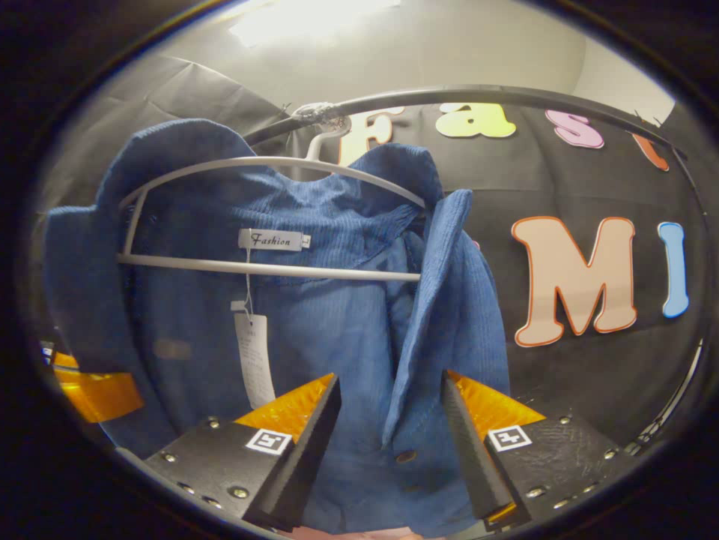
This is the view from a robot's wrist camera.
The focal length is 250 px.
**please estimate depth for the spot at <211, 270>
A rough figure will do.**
126 millimetres

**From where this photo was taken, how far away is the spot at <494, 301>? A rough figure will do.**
179 millimetres

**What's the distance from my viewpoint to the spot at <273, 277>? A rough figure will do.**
157 millimetres

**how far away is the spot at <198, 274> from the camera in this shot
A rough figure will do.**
130 millimetres

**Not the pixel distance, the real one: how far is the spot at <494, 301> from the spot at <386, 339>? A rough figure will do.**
99 millimetres

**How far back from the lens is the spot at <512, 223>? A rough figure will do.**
409 millimetres

